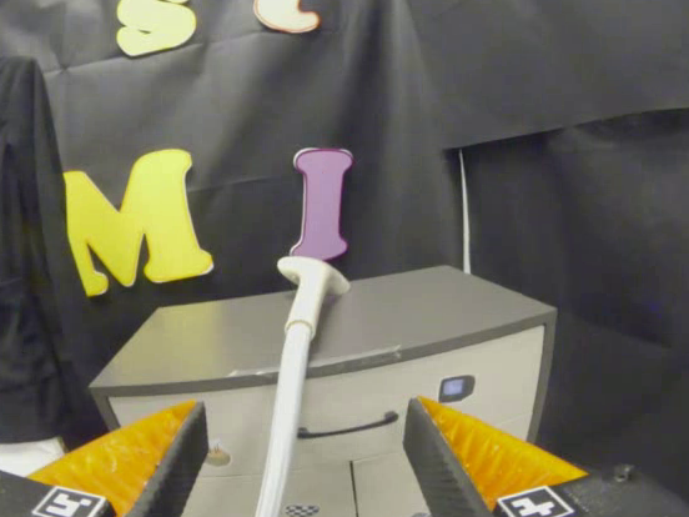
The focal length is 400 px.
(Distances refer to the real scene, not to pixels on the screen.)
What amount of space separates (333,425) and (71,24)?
110.8cm

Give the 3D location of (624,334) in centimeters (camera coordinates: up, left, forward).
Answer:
(-16.8, -54.4, 62.1)

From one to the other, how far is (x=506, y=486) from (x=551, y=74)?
2.549ft

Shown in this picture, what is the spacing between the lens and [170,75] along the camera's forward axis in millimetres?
751

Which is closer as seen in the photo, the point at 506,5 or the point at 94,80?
the point at 506,5

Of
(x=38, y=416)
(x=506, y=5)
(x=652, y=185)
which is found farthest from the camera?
(x=506, y=5)

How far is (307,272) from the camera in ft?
1.811

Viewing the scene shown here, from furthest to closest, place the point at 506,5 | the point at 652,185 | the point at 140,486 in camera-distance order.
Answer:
the point at 506,5
the point at 652,185
the point at 140,486

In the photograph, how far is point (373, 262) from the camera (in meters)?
1.008

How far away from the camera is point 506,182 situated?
83.4 cm

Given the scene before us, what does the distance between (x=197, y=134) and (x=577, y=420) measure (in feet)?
3.711

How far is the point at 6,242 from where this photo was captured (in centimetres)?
36.0

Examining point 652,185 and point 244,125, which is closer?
point 652,185

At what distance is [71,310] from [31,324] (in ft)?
0.198

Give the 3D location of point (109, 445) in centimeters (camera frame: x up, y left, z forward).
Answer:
(-6.9, 7.3, 9.8)

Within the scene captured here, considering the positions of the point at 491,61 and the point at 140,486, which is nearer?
the point at 140,486

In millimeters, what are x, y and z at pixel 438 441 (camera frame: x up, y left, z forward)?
(-67, -31, 114)

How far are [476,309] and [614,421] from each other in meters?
0.545

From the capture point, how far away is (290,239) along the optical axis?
913 millimetres

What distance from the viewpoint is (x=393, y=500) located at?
0.455m

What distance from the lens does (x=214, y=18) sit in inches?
29.59

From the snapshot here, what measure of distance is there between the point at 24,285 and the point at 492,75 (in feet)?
3.017

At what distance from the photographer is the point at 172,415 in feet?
0.416
